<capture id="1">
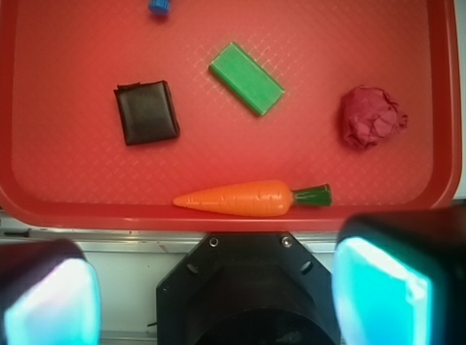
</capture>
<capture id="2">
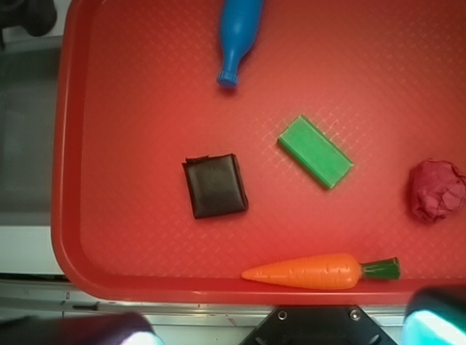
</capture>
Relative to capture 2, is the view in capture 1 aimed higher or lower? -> Lower.
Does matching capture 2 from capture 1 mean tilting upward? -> Yes.
